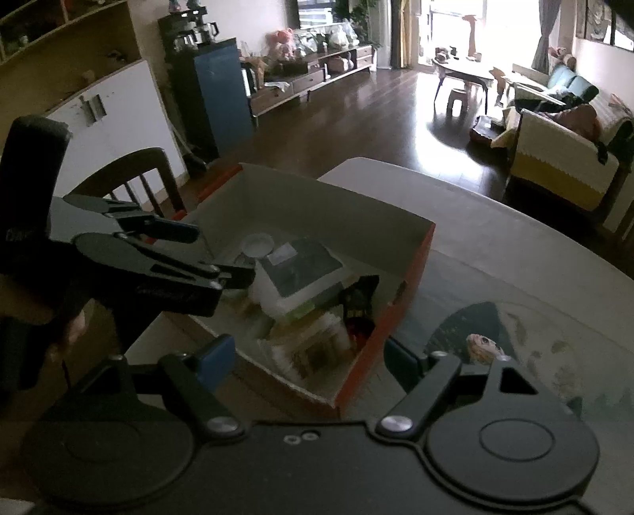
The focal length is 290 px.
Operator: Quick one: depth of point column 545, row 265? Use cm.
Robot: 36.4 cm
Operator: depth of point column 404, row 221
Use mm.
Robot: 307 mm
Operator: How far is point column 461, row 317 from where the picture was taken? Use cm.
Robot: 33.3 cm
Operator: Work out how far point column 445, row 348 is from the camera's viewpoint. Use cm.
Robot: 31.1 cm
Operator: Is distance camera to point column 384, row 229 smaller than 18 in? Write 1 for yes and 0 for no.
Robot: 1
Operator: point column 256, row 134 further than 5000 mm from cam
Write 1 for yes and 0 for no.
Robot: 0
